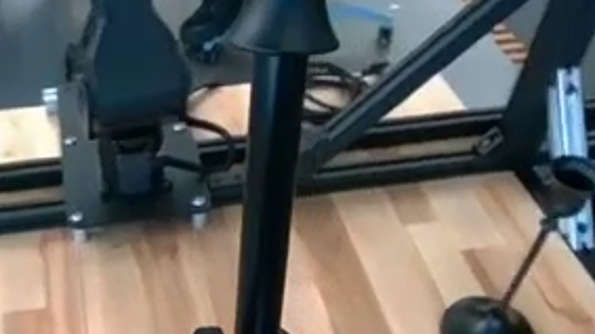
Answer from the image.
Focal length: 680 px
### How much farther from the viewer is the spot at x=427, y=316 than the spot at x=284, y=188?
47.2 cm.

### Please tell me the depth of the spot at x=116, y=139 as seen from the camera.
56.0 cm.

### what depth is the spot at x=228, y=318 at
53.1 cm.

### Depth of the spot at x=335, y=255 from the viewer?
59.7 cm.

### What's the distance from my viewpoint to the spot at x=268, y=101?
8.3 cm.

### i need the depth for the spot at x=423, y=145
71.3 cm.

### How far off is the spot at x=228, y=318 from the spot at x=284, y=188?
46.4 cm.

